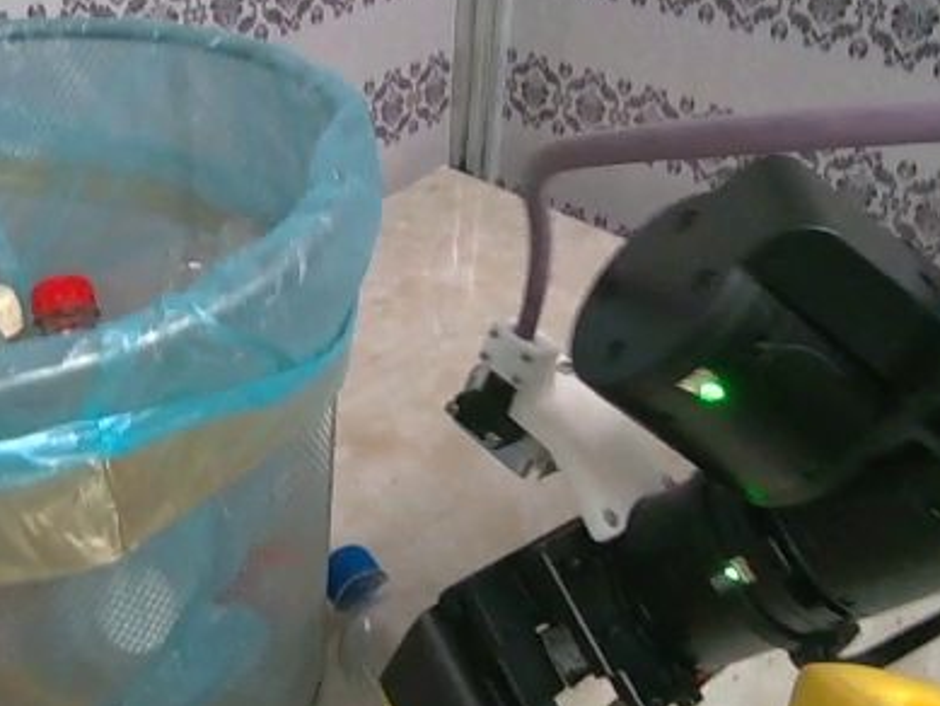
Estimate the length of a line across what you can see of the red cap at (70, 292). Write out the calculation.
True size: about 2.9 cm
Opposite edges: (32, 298), (92, 289)
Size in pixels = sqrt((92 - 32)^2 + (298 - 289)^2) = 61 px
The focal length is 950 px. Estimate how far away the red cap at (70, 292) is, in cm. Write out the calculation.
Distance = focal length * true size / size in pixels = 950 * 2.9 / 61 = 45.2 cm
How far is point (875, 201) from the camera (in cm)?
72.3
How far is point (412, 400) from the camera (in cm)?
64.6
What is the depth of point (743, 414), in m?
0.21
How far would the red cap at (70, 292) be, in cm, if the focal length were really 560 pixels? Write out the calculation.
Distance = focal length * true size / size in pixels = 560 * 2.9 / 61 = 26.6 cm
